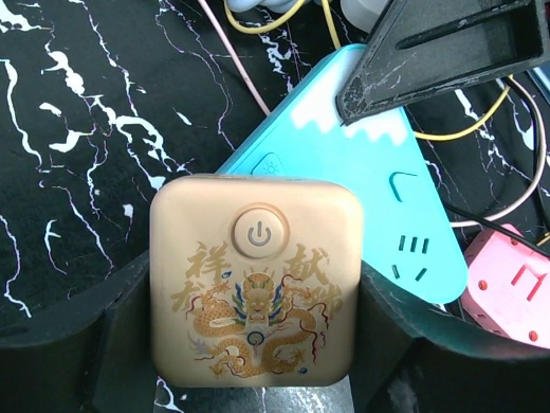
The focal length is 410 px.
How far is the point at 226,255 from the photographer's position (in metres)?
0.104

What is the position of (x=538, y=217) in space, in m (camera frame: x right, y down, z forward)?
(0.171, 0.007, 0.271)

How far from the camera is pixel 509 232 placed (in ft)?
0.794

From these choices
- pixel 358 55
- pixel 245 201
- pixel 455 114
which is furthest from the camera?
pixel 455 114

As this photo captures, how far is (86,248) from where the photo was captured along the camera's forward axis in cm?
20.1

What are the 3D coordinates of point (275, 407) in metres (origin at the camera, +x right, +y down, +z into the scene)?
(0.000, 0.100, 0.204)

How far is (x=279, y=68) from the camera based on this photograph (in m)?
0.250

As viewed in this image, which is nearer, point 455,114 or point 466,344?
point 466,344

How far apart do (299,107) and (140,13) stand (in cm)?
12.5

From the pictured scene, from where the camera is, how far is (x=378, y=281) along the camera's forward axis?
0.380 feet

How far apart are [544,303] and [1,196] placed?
296 mm

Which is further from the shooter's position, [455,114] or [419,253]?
[455,114]

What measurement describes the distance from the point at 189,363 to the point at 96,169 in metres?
0.140

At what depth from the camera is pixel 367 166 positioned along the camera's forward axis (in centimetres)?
19.4

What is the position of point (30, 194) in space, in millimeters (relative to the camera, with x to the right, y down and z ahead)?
(-122, -6, 200)

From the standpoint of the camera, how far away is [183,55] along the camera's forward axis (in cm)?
23.8

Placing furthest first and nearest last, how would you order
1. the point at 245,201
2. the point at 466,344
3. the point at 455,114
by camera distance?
the point at 455,114
the point at 245,201
the point at 466,344

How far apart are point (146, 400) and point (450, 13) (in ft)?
0.586

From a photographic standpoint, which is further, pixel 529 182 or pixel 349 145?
pixel 529 182

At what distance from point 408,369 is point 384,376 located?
1.6 centimetres

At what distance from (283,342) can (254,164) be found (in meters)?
0.093

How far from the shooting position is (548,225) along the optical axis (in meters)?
0.271

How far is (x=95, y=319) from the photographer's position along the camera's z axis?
81 millimetres
